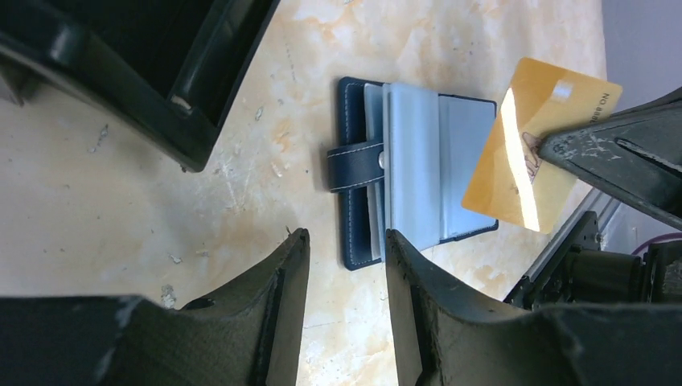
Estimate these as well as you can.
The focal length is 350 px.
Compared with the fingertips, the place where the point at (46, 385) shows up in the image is lower.
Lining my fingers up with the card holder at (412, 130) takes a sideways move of 3.7 centimetres to the right.
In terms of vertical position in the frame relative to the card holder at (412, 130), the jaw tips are further down.
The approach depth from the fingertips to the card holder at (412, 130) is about 7.0 centimetres.
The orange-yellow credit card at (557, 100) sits 13.1 centimetres from the gripper's fingertips.
